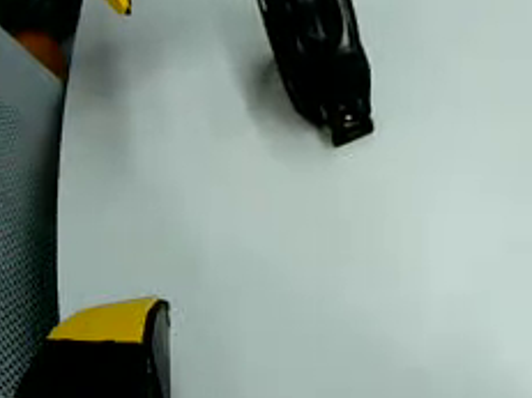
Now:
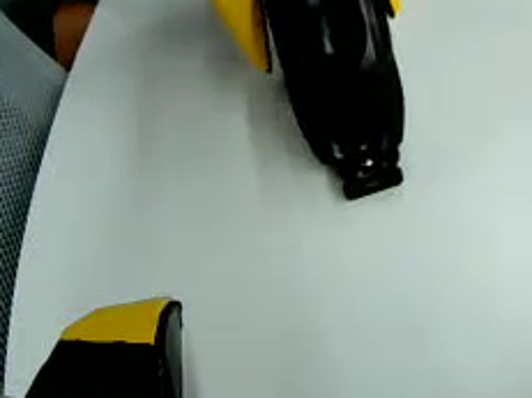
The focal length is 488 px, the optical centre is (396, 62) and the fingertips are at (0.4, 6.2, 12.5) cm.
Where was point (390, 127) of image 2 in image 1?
[362, 92]
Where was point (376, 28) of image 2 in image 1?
[349, 20]
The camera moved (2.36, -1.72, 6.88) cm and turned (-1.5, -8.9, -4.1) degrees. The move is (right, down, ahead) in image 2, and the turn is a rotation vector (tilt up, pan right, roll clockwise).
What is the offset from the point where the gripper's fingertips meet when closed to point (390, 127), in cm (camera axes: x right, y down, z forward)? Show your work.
In image 1: (362, 92)
Lens distortion: small
Without the rotation = (362, 92) rotated by (1.5, 8.9, 4.1) degrees = (436, 79)
Parallax in y = 79 - 127 = -48 px
Pixels from centre = 79 - 62 = 17 px
Depth = (focal length * move down - pixels from centre * move ahead) / parallax = (488 * (-1.72) - 17 * 6.88) / (-48) = (-839.36 - 116.96) / (-48) = -956.32 / (-48) = 19.9 cm
Right of the camera = (x - centre x) * depth / focal length = (390 - 396) * 19.9 / 488 = -0.2 cm
Down from the camera = (y - centre y) * depth / focal length = (127 - 62) * 19.9 / 488 = 2.7 cm
From the fingertips = (right, down, depth) - fingertips = (-0.2, 2.7, 19.9) - (0.4, 6.2, 12.5) = (-0.6, -3.5, 7.4) cm
Would the fingertips close on that exact spot? no
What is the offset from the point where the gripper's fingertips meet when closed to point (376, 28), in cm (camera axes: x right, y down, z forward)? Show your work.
In image 1: (349, 20)
Lens distortion: small
Without the rotation = (349, 20) rotated by (1.5, 8.9, 4.1) degrees = (428, 7)
Parallax in x = 428 - 376 = 52 px
Pixels from centre = 428 - 396 = 32 px
Depth = (focal length * move right - pixels from centre * move ahead) / parallax = (488 * 2.36 - 32 * 6.88) / 52 = (1151.68 - 220.16) / 52 = 931.52 / 52 = 17.9 cm
Right of the camera = (x - centre x) * depth / focal length = (376 - 396) * 17.9 / 488 = -0.7 cm
Down from the camera = (y - centre y) * depth / focal length = (28 - 62) * 17.9 / 488 = -1.2 cm
From the fingertips = (right, down, depth) - fingertips = (-0.7, -1.2, 17.9) - (0.4, 6.2, 12.5) = (-1.1, -7.4, 5.4) cm
Would the fingertips close on that exact spot? no
